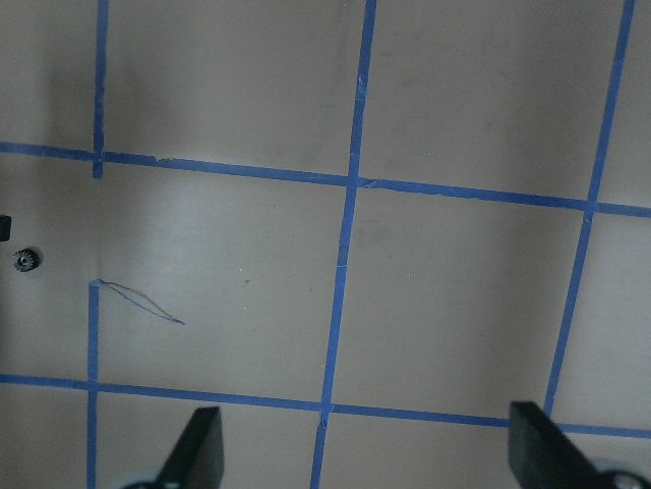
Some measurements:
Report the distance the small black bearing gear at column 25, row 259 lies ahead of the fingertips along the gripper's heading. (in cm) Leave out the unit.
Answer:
30.4
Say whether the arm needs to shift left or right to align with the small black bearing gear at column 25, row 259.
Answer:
left
